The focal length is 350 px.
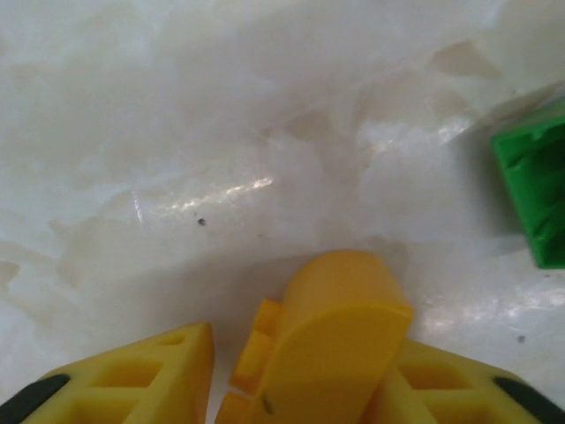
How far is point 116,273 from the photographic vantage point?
0.096 m

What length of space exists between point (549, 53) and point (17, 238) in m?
0.141

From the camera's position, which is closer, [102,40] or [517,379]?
[517,379]

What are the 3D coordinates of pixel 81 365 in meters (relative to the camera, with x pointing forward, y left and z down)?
(0.068, 0.039, 0.030)

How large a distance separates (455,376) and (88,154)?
0.325 ft

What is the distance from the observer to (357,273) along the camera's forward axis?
0.072 metres

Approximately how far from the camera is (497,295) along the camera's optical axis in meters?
0.087

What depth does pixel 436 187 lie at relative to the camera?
84mm

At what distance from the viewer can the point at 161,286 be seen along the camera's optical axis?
9.5cm

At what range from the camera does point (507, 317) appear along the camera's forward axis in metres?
0.088

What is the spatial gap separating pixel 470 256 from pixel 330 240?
0.035m

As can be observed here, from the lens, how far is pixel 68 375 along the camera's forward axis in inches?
2.51

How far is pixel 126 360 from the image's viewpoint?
7.1cm

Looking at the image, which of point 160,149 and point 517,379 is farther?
point 160,149

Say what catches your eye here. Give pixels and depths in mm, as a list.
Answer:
- yellow curved lego (340,330): 61 mm
- green lego (534,194): 74 mm

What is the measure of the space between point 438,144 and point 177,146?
0.064 m

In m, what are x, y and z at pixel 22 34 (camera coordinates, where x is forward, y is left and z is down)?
(0.086, 0.063, -0.045)
